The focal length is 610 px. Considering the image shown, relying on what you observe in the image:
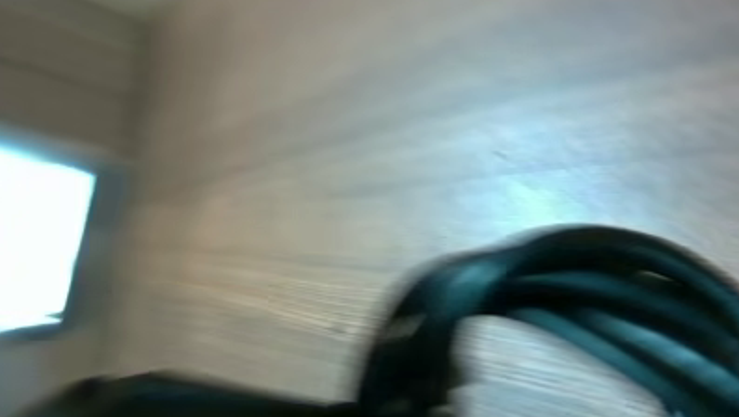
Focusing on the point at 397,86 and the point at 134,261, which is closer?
the point at 397,86

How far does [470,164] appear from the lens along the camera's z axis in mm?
355

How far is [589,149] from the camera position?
29.5 cm

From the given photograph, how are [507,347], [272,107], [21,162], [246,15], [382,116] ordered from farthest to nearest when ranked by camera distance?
[246,15], [272,107], [382,116], [507,347], [21,162]

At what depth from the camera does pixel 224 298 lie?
576mm

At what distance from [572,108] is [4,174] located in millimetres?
259

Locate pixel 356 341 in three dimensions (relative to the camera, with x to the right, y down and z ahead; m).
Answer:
(-0.009, 0.092, 0.411)

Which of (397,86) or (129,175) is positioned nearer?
(397,86)

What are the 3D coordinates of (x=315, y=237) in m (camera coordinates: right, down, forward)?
(-0.042, 0.023, 0.471)

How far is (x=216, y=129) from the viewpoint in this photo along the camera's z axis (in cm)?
65.0

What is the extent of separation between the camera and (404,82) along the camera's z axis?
414 millimetres

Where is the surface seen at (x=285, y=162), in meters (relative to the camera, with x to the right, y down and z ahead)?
(-0.071, -0.038, 0.525)

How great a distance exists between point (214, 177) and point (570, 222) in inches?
16.77

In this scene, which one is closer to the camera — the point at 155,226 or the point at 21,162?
the point at 21,162

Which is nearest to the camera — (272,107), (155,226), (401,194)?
(401,194)

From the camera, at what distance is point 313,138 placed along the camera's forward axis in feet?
1.627

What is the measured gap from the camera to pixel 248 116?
594mm

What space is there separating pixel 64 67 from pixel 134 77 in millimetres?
93

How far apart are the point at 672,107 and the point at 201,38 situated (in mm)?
580

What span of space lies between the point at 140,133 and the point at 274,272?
0.438m

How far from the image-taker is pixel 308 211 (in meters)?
0.484

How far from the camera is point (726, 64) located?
25.1cm

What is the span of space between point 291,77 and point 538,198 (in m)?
0.295
